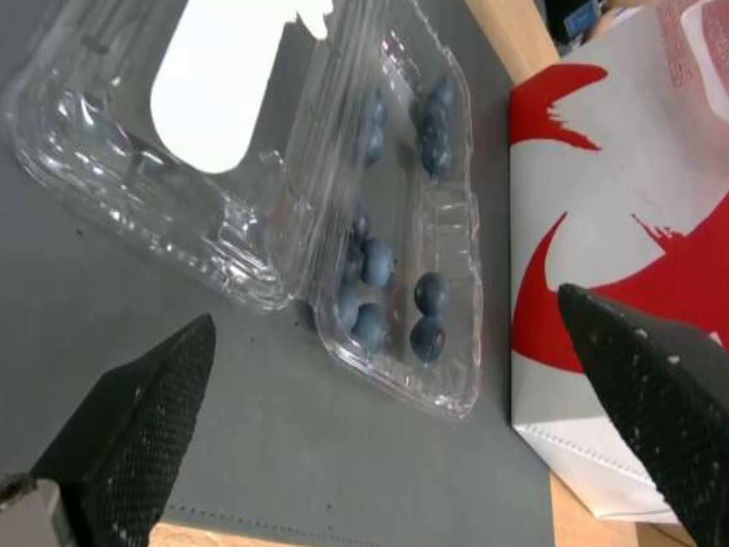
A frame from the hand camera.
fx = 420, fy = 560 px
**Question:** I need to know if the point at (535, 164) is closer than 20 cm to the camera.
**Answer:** no

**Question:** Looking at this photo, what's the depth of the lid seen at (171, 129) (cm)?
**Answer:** roughly 13.6 cm

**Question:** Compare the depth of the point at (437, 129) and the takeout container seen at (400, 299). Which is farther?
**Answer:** the point at (437, 129)

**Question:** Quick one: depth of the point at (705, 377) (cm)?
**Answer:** roughly 7.7 cm

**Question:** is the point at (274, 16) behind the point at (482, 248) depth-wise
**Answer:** no

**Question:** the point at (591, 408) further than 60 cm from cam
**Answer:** no

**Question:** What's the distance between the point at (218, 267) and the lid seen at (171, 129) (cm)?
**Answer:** roughly 4.0 cm

